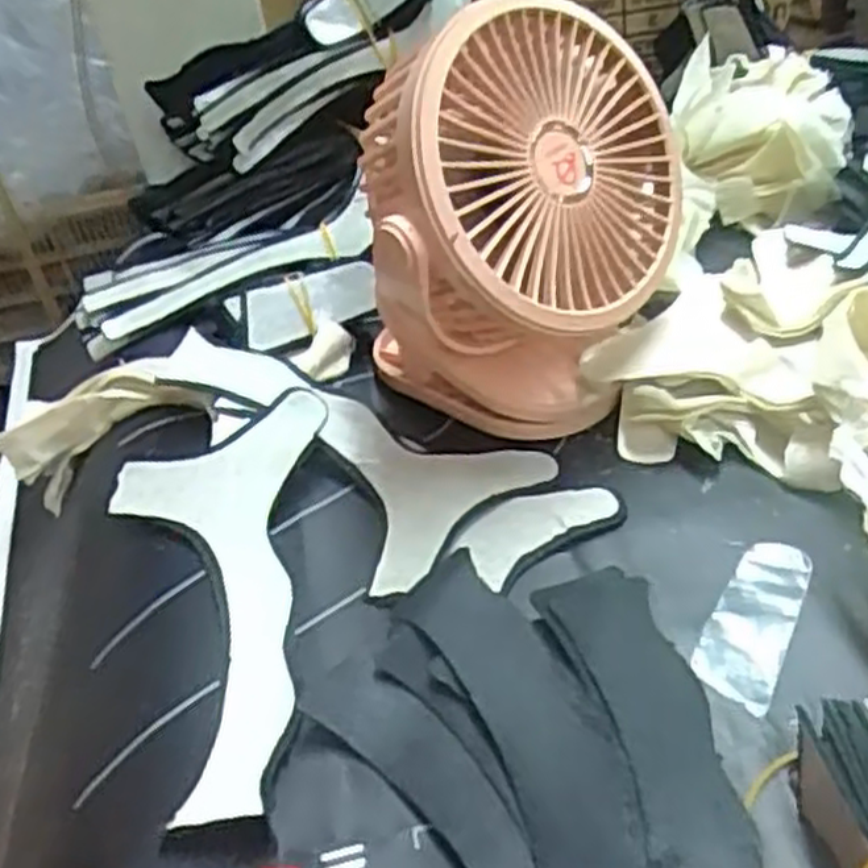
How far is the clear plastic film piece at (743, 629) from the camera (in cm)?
33.8
